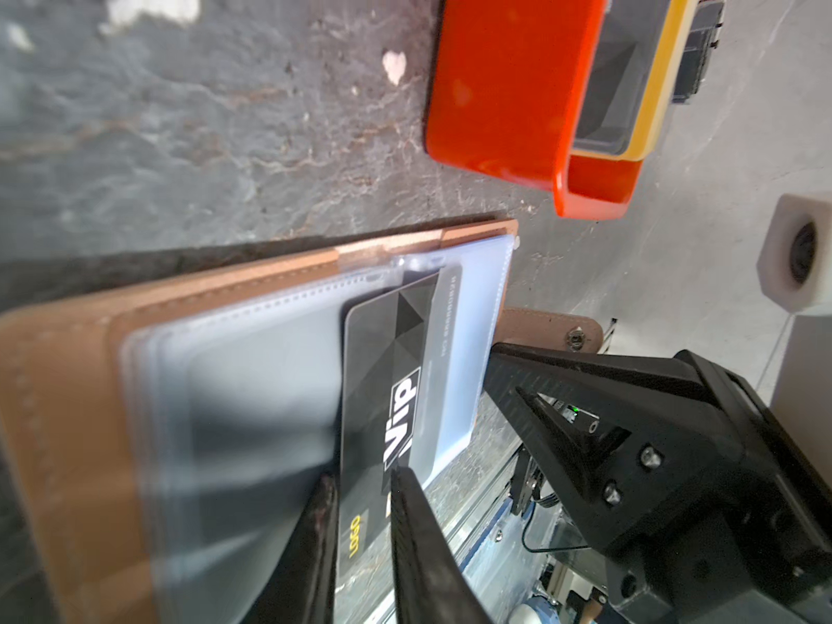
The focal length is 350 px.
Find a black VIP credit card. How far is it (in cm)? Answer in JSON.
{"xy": [388, 321], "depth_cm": 9.2}
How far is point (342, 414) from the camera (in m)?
0.088
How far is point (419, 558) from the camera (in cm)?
6.6
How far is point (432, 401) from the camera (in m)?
0.126
